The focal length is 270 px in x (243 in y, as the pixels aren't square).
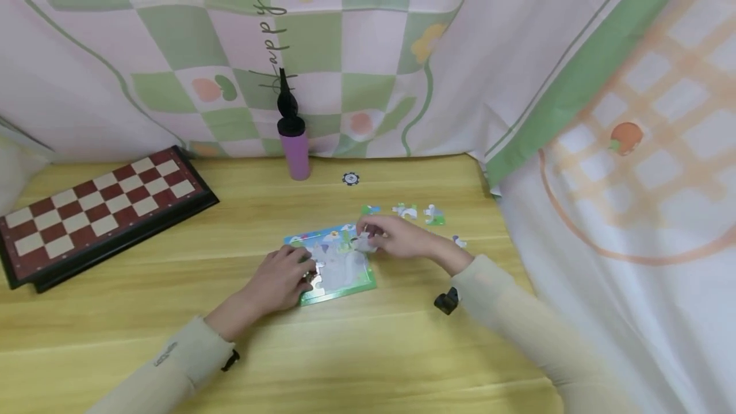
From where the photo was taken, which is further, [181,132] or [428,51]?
[181,132]

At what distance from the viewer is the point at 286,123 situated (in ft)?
1.566

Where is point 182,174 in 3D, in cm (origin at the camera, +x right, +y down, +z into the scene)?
(-35.0, -7.3, 55.9)

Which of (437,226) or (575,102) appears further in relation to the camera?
(437,226)

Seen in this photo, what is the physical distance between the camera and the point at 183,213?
1.770ft

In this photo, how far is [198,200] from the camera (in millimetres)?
550

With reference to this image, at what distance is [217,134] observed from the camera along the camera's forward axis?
54.4 cm

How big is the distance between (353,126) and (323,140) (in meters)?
0.097

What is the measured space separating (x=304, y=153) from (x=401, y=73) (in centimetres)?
24.9

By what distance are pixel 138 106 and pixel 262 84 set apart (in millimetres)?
224

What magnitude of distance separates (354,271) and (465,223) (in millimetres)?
272

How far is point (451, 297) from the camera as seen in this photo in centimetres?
38.7

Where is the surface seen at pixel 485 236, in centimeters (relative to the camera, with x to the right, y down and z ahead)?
(28.0, 7.1, 58.6)

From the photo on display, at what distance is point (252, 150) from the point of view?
605 mm

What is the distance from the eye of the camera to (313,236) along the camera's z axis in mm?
557

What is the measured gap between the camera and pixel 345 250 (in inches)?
21.50

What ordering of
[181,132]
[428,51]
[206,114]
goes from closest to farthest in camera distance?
[428,51], [206,114], [181,132]

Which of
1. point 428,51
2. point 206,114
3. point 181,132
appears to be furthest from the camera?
point 181,132

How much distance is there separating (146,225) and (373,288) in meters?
0.443

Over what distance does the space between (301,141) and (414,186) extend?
282 mm

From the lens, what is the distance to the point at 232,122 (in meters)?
0.517

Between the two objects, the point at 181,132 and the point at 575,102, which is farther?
the point at 181,132

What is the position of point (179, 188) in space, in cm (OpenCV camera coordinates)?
(-34.3, -4.0, 53.8)
